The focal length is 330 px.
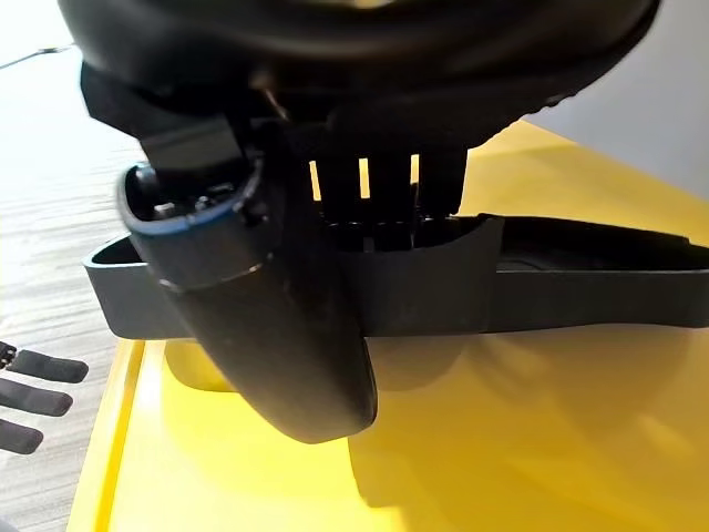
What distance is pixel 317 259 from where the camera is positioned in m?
0.078

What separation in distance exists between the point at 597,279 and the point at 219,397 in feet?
0.519

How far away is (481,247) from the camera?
0.097 m

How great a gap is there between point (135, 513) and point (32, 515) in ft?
2.693

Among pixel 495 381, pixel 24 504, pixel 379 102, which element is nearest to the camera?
pixel 379 102

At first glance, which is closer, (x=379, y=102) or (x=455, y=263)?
(x=379, y=102)

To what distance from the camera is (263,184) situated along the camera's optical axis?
64 mm

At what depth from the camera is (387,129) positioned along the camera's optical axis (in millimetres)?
62

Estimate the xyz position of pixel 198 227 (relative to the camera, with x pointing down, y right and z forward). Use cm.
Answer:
(-0.9, -3.0, 6.4)

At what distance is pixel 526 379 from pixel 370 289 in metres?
0.099

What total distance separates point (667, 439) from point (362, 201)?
143 mm

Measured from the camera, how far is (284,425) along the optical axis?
0.100 meters

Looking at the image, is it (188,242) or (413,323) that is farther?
(413,323)

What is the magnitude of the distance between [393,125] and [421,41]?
0.017 metres

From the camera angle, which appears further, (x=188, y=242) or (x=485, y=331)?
(x=485, y=331)

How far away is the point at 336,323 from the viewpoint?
8.6cm

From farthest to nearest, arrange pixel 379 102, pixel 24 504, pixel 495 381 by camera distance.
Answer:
pixel 24 504
pixel 495 381
pixel 379 102

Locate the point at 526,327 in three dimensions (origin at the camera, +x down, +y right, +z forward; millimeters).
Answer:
(20, 66, 128)

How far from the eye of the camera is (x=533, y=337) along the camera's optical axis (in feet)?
0.559

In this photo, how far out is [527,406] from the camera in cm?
13.8

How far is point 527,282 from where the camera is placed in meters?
0.113

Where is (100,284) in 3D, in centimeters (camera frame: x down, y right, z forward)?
(0.3, -10.1, 13.4)
